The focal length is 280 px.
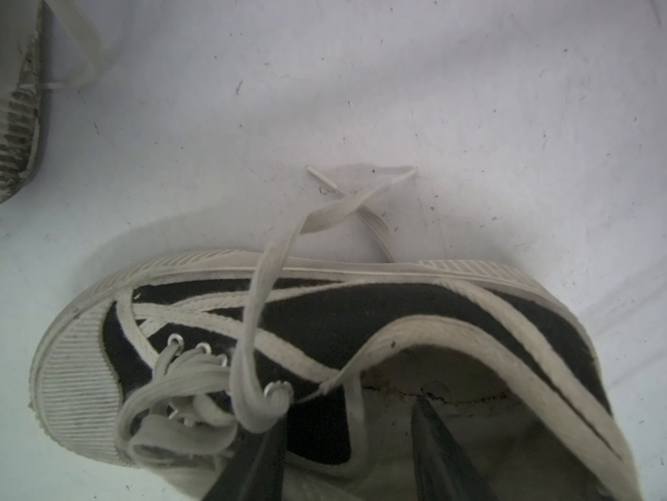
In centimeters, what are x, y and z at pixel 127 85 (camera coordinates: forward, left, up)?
(13.7, 9.9, 7.4)

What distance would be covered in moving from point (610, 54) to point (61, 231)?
27.8cm

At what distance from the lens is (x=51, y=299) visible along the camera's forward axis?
0.518 feet

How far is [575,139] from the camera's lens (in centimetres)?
12.9

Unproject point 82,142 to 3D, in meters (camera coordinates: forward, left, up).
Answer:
(0.143, 0.125, 0.050)

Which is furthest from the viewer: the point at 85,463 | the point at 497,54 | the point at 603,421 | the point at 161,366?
the point at 85,463

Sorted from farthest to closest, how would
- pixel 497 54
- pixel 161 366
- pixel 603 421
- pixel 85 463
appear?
pixel 85 463
pixel 497 54
pixel 161 366
pixel 603 421

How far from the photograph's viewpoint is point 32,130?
0.458 feet

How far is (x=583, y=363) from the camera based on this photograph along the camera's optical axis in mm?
82

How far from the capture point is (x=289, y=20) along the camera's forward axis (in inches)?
5.02

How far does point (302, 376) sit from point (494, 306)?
0.198 ft

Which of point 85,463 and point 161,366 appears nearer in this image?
point 161,366

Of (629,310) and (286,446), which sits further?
(629,310)

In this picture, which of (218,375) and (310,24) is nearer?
(218,375)

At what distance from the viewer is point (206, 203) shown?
14.4 cm

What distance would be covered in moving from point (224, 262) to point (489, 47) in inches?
5.68

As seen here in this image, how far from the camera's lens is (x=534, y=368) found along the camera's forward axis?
7.7 cm

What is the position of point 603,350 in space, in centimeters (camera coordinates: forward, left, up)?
(14.4, -14.2, -4.9)

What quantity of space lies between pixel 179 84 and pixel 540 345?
17.4 centimetres

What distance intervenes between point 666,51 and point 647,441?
0.185 metres

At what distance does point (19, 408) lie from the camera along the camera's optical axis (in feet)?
0.565

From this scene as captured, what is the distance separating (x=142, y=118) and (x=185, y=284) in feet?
0.285

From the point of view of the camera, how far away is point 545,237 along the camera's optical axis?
137 millimetres
